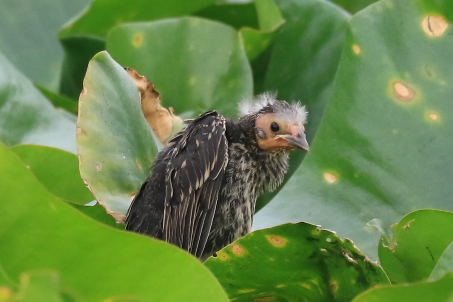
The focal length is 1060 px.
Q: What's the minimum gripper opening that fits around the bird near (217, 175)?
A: About 2.6 inches.
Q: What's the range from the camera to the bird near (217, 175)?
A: About 24.5 inches.
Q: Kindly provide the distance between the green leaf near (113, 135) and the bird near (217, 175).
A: About 3.0 inches.
